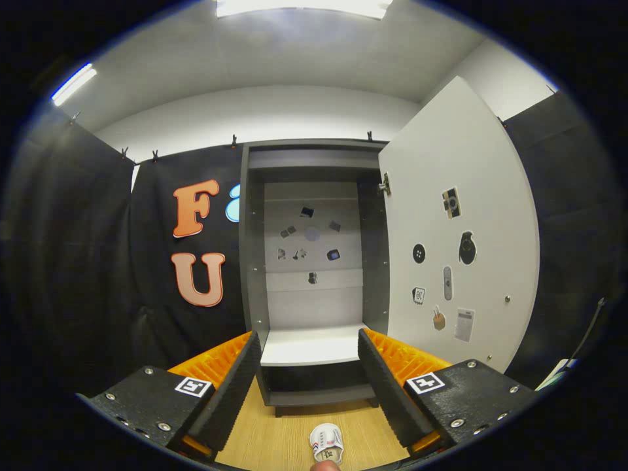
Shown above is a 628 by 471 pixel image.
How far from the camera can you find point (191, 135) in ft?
3.545

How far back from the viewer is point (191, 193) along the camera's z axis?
3.115ft

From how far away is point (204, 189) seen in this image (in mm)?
956

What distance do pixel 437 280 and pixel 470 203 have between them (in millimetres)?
152

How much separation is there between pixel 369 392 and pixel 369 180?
781mm

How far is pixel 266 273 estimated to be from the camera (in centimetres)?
71.3

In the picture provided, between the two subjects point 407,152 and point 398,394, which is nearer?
point 398,394

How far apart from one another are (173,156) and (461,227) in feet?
4.581

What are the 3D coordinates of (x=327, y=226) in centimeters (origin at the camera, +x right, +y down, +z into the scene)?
(4.8, -4.0, 77.2)

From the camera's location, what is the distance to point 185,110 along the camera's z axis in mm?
1137

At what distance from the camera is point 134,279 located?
80.2cm

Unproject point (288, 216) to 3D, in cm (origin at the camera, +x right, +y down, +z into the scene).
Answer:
(-9.1, -8.0, 76.6)

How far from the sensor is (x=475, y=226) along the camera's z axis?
0.720ft

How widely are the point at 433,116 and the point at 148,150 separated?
1588mm

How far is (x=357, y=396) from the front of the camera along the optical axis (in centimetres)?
45.0

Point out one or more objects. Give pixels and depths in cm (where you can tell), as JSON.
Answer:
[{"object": "wooden floor", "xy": [271, 438]}, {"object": "pale shelf", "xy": [311, 345], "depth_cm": 53.0}, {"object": "thin dark rod", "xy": [591, 326]}, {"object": "grey shoe cabinet", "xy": [311, 275], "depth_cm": 72.7}, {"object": "small white shoe", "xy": [326, 443]}]

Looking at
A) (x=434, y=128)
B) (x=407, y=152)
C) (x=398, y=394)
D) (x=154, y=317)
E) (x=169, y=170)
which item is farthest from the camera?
(x=169, y=170)

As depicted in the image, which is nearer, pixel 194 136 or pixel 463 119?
pixel 463 119
